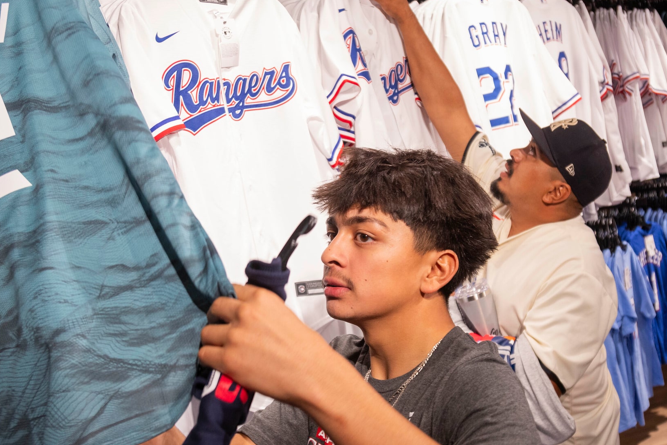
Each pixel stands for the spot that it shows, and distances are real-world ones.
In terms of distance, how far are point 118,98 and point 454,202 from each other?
0.62 metres

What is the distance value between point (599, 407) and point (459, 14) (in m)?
1.41

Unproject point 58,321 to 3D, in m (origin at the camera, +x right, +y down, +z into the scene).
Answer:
(-0.39, 0.14, 1.00)

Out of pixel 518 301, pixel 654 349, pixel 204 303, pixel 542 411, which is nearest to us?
pixel 204 303

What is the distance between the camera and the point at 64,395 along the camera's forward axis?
0.95 meters

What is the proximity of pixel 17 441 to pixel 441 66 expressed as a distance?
1.83m

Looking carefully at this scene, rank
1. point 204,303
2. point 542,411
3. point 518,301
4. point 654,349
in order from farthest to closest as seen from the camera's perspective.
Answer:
point 654,349
point 518,301
point 542,411
point 204,303

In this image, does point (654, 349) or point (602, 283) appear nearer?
point (602, 283)

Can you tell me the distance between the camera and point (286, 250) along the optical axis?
3.24 ft

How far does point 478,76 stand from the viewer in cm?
257

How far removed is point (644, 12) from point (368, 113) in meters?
2.90

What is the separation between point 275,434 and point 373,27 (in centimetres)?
146

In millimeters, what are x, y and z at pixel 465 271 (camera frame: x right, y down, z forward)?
(256, 96, 1396)

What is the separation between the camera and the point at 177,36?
1.70 meters

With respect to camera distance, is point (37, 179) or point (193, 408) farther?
point (193, 408)

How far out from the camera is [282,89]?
1.88 meters

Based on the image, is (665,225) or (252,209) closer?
(252,209)

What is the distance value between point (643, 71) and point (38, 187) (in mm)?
3770

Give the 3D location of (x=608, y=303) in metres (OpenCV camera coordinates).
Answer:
(0.75, 0.22, 1.97)

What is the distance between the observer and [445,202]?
1321 millimetres

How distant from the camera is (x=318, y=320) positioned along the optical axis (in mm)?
1828

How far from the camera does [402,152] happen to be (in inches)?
56.3

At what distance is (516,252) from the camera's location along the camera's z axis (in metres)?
2.06
